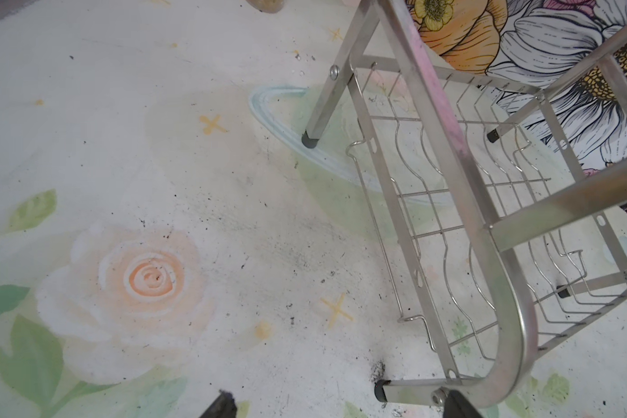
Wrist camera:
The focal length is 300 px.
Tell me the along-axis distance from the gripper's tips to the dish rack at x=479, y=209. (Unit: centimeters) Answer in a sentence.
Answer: The along-axis distance from the fingertips to the dish rack at x=479, y=209 works out to 6.4 centimeters.
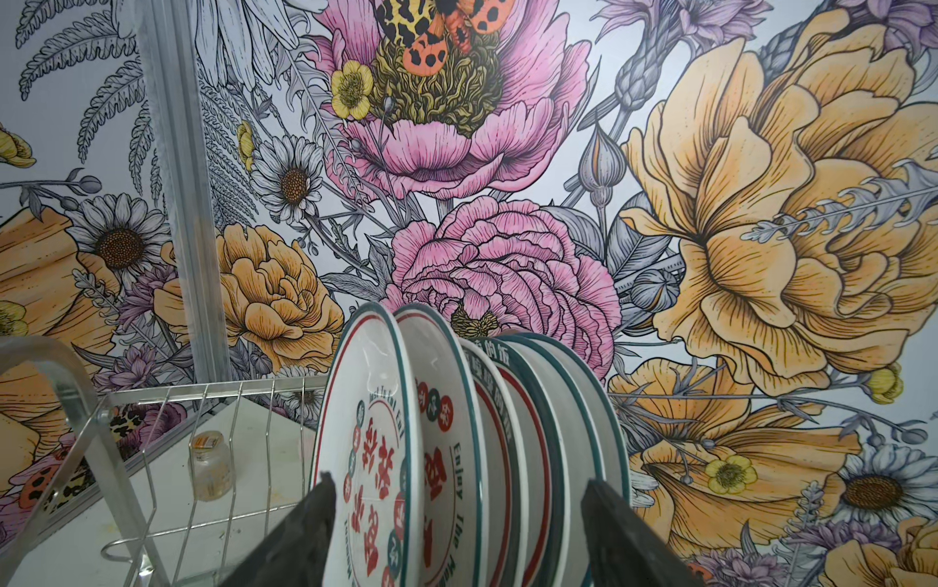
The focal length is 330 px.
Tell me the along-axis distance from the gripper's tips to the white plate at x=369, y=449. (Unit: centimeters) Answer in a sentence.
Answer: The along-axis distance from the fingertips to the white plate at x=369, y=449 works out to 7.1 centimeters.
